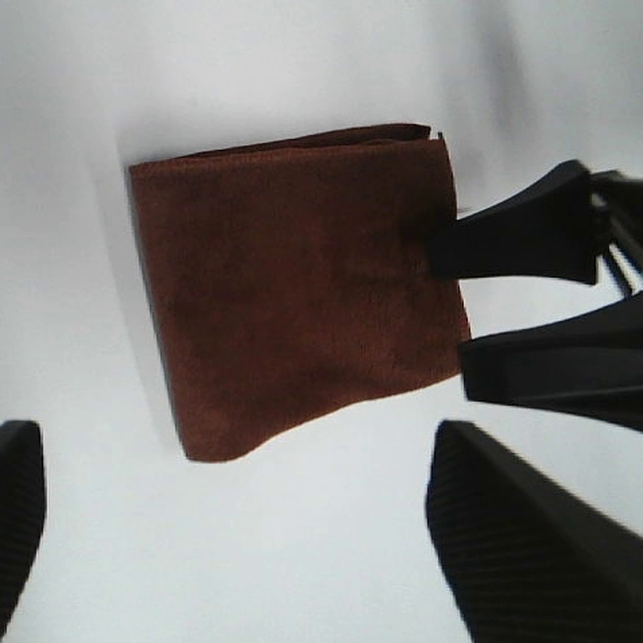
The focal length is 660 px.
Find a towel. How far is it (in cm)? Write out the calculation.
Pixel: (302, 285)
Endpoints: (283, 142), (327, 413)
Span in pixels = √((327 − 283)² + (413 − 142)²) = 275 px
Physical span ≈ 12.9 cm
Depth = focal length × physical span ÷ span in pixels = 660 × 12.9 ÷ 275 = 31.0 cm
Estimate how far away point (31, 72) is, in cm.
26.0
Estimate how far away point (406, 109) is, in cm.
33.6
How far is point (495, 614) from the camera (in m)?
0.10
